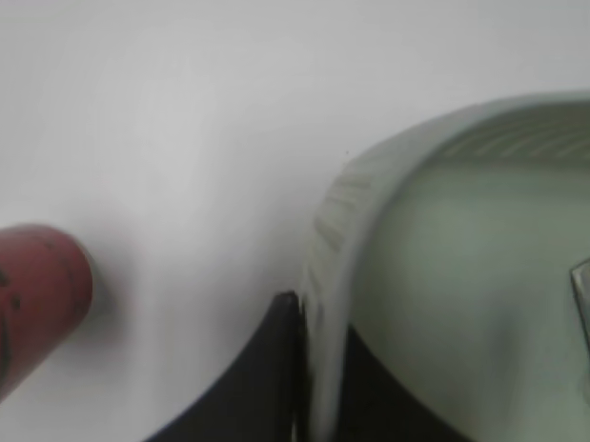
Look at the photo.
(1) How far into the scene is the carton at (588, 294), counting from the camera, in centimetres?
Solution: approx. 18.7 centimetres
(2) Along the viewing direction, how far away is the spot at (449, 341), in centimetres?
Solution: approx. 18.3 centimetres
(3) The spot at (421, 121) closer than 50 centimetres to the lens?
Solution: yep
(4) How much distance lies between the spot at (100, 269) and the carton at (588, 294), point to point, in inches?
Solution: approx. 7.9 inches
